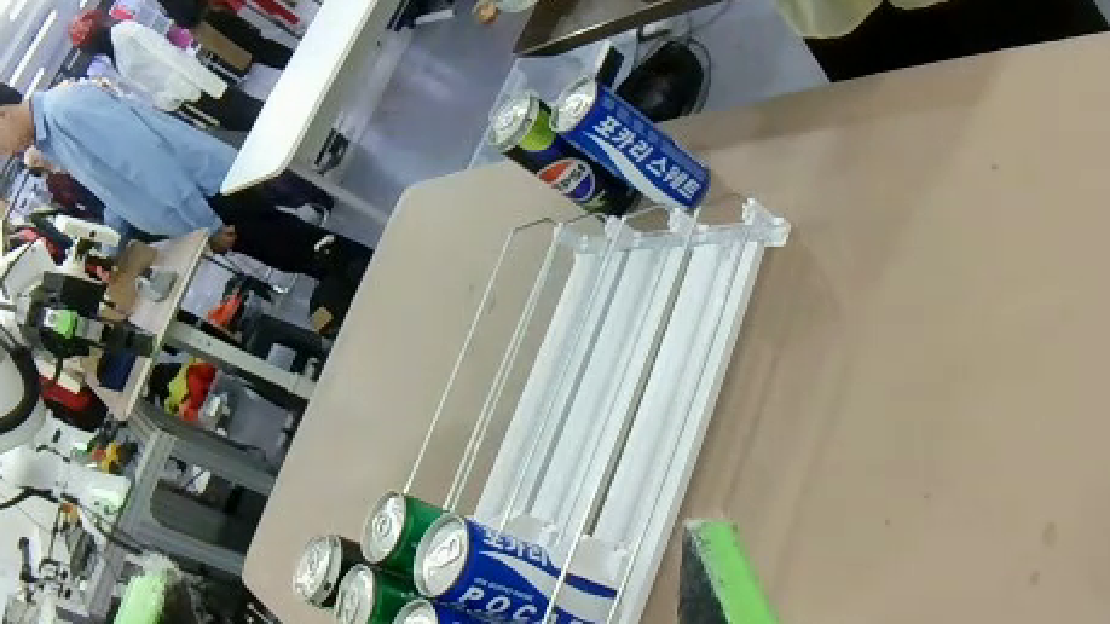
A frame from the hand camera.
### Is the green can at (371, 596) the wrong answer to 'which is more to the right in this image, the green can at (371, 596) or the blue can at (598, 122)?'
yes

### Is it accurate to tell a viewer of this photo that the blue can at (598, 122) sits on the left side of the green can at (371, 596)?
no

